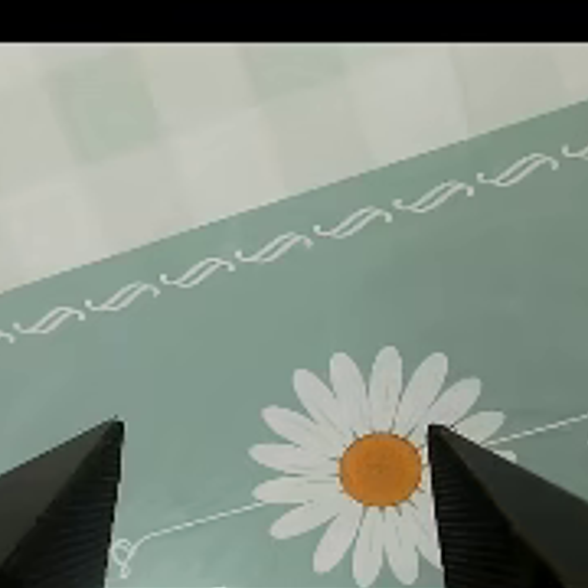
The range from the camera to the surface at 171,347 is 35.0 cm.
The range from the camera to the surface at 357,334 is 34.5 cm.
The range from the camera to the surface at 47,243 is 34.2 cm.
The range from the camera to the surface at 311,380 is 35.1 cm.
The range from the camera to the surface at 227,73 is 32.3 cm.
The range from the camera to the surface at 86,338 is 35.0 cm.
